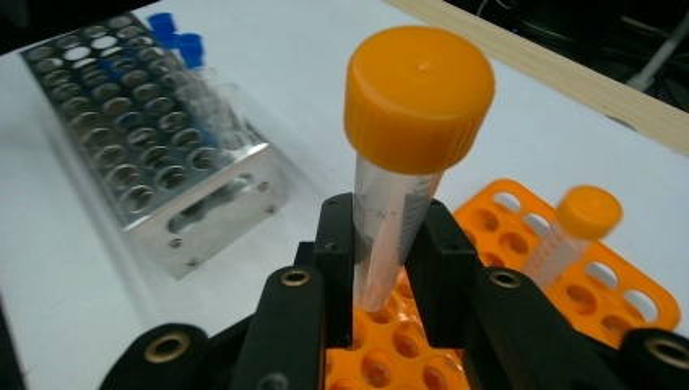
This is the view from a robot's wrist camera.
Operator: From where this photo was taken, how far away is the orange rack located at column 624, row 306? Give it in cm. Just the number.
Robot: 19.5
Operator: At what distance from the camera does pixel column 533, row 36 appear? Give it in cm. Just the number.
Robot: 159.3
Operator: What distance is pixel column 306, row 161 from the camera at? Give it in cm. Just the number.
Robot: 32.4
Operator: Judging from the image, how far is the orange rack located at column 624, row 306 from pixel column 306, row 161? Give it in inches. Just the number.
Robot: 9.8
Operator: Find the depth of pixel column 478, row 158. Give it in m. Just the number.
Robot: 0.319
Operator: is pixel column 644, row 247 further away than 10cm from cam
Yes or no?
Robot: yes
